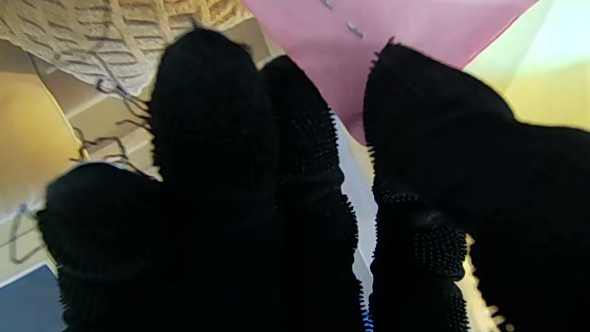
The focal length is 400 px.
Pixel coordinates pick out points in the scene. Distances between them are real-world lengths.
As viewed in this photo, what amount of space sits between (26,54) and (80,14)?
7.1 centimetres

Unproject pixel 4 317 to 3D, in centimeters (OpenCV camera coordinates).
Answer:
(-35.6, 18.7, 49.6)

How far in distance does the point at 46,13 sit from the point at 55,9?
0.011 m

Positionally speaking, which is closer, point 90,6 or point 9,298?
point 90,6

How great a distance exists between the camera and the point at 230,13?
0.383 meters

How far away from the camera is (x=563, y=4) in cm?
37.4

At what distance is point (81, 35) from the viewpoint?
398mm

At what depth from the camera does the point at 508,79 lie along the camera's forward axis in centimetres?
38.6

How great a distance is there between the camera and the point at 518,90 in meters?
0.388

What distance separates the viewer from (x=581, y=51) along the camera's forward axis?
0.380m

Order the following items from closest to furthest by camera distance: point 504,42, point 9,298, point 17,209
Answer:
point 504,42, point 17,209, point 9,298

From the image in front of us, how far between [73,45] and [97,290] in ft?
1.301

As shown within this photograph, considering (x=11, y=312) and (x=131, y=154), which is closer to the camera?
(x=131, y=154)

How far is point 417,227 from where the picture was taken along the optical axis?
0.109 m

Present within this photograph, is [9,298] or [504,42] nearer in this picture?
[504,42]

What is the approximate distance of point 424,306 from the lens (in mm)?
107

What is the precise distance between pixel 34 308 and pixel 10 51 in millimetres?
306

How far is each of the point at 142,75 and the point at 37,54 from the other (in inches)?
4.20

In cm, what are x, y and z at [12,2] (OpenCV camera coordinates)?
(-27.4, -15.9, 39.9)

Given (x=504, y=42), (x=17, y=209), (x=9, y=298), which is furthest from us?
(x=9, y=298)

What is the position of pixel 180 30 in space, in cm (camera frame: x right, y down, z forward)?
(-10.9, -13.0, 39.0)

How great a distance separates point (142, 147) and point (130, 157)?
0.018m

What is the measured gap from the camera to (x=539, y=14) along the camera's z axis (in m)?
0.375
